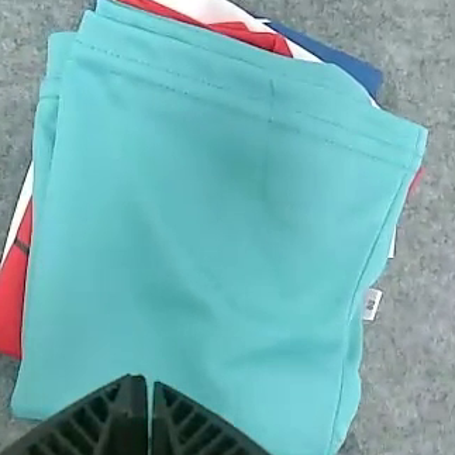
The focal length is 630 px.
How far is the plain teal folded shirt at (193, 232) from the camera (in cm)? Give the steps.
Physical size: about 14.3 cm
Edges: (35, 202), (382, 268)
Size in pixels = sqrt((382 - 35)^2 + (268 - 202)^2) = 353 px
Depth = focal length * physical size / size in pixels = 630 * 14.3 / 353 = 25.5 cm
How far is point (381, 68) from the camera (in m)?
0.348
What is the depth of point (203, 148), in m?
0.251
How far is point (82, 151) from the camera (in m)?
0.246
